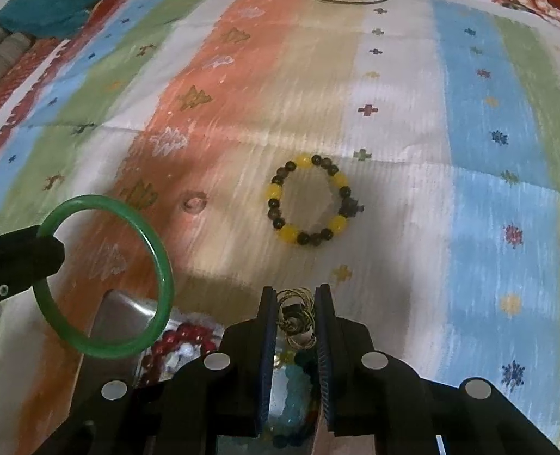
Input: camera to pixel (417, 265) distance pls
Output: ~234 mm
Input: How far away from the viewer does pixel (307, 398) sit?
Output: ~198 mm
Input: Need depth of pixel (255, 170) from the camera.
Output: ~294 mm
Input: Please determine how far apart pixel (448, 202) and pixel (346, 404) are.
Output: ~232 mm
Input: What's the distance to pixel (221, 291) from the camera position?
Output: ~245 mm
Input: What's the distance to pixel (448, 202) from the camera position?
Output: ~254 mm
Input: Let me know the depth of pixel (364, 170).
Output: ~280 mm
Input: Find the distance between pixel (346, 404) and the camera.
Output: ~68 mm
